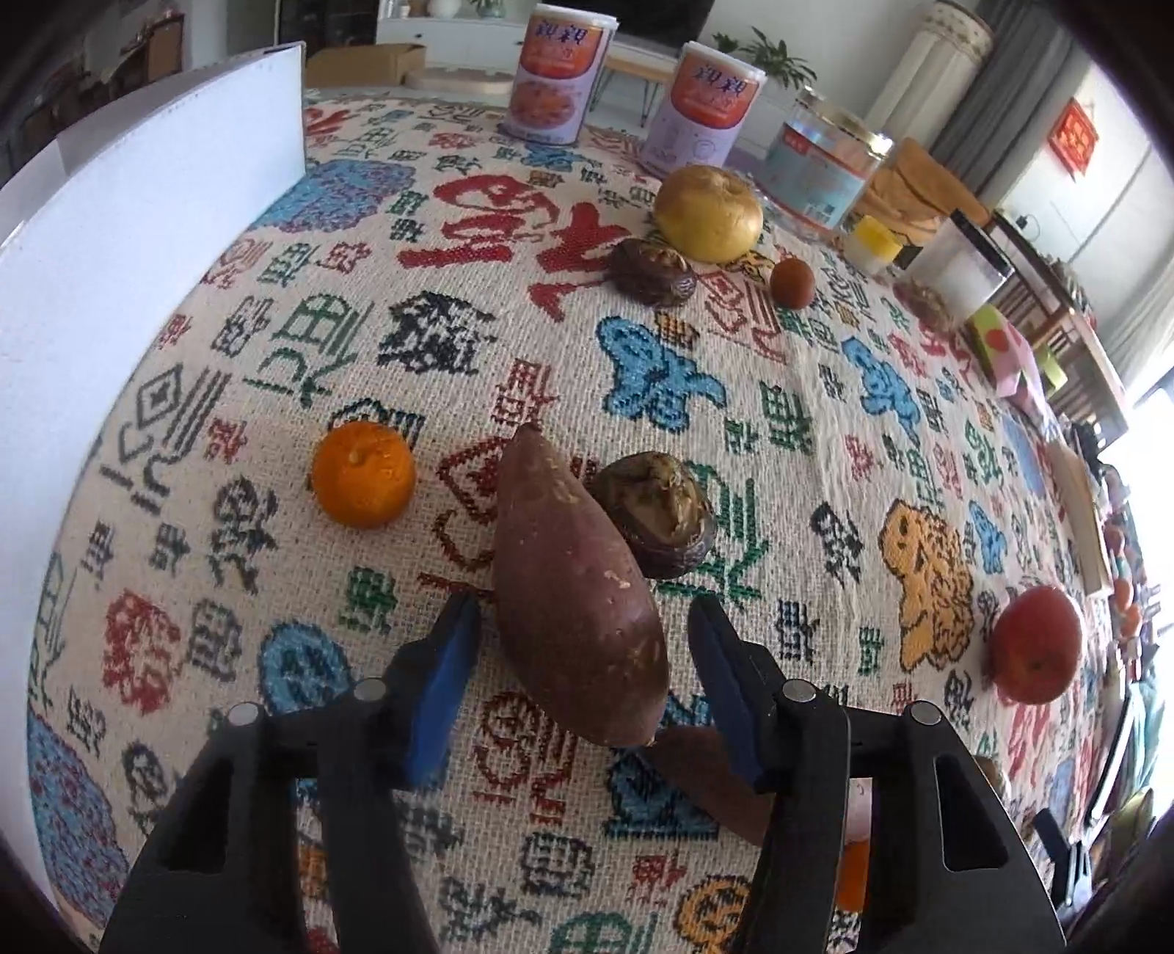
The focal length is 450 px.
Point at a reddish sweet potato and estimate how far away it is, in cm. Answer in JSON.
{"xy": [577, 610], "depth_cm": 9.7}
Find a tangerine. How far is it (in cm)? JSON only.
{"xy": [365, 468], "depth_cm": 11.4}
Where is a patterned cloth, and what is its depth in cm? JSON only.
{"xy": [425, 286], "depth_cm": 17.8}
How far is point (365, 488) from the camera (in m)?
0.115
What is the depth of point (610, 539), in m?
0.109
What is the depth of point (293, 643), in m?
0.107
